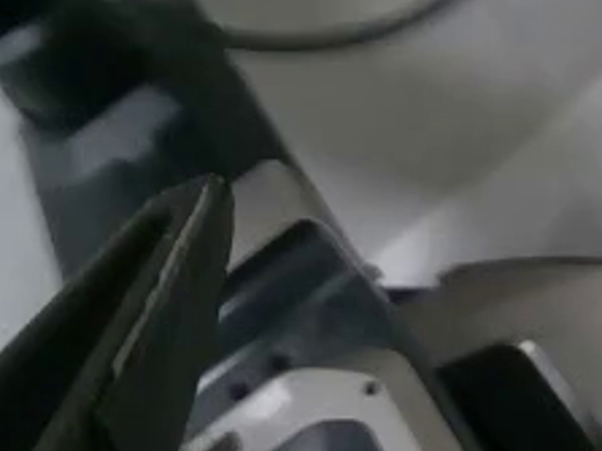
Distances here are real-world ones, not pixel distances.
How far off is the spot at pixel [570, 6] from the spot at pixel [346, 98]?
256 mm
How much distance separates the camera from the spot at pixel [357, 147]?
942 mm
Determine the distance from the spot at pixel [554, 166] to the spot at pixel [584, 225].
85 mm
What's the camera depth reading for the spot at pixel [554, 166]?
897 mm
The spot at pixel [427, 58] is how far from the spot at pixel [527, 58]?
116 mm
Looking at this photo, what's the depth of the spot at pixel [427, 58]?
893 mm
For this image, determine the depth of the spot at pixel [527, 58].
921 mm
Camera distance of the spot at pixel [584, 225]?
842 mm
